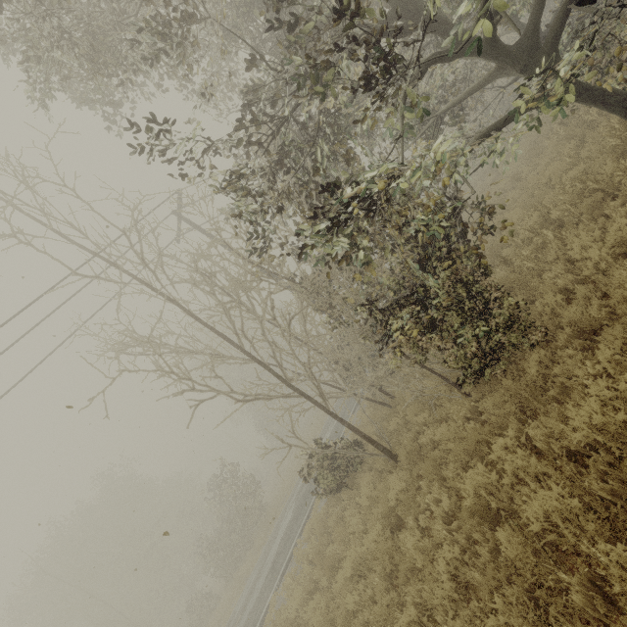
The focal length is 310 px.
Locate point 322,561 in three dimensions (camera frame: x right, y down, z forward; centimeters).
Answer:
(27, 712, 899)

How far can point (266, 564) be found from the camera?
49.8 ft

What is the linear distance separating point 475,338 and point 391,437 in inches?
222

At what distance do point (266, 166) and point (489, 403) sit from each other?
21.3 ft

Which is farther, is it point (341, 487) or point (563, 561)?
point (341, 487)

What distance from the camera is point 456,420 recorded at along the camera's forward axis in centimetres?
745

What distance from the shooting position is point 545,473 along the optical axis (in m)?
4.60

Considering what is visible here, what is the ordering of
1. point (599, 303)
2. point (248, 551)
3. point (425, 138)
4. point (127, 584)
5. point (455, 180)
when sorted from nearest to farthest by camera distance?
point (599, 303), point (455, 180), point (425, 138), point (248, 551), point (127, 584)

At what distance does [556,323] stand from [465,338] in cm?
171

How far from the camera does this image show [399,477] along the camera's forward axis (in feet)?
26.3

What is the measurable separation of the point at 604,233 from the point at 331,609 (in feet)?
31.8

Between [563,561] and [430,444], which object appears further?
[430,444]

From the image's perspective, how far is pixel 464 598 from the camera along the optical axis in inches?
182

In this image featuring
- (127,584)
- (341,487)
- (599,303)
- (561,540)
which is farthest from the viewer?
(127,584)

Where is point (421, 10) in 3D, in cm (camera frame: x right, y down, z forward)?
(220, -616, 637)

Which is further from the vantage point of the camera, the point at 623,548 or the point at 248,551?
the point at 248,551

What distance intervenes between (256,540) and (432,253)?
21.8 metres

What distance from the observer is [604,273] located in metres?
5.45

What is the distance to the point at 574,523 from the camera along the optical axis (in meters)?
3.57

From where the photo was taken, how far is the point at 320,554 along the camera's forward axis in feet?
32.5

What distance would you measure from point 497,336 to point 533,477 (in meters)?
2.23

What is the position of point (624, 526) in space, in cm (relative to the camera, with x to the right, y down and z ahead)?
(334, 228, 336)

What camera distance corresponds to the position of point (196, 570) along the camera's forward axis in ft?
102
